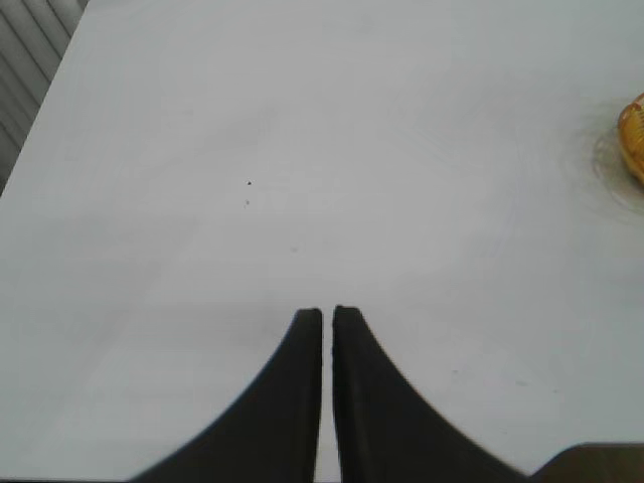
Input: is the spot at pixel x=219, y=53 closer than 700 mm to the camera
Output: yes
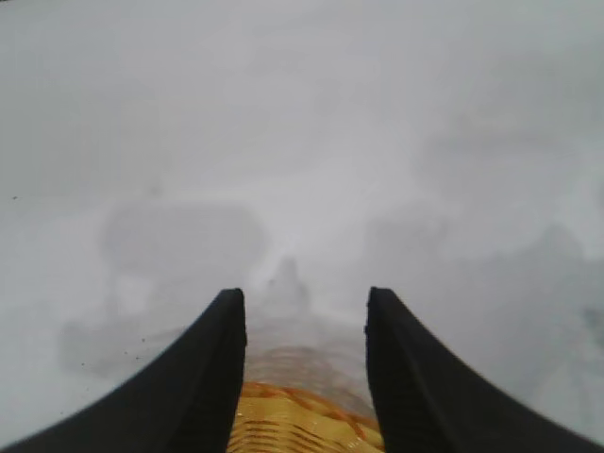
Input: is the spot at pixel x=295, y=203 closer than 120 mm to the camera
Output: no
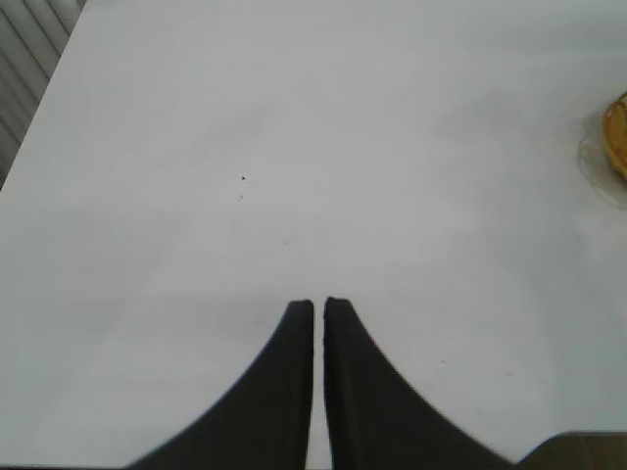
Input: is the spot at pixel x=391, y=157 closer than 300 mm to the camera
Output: no
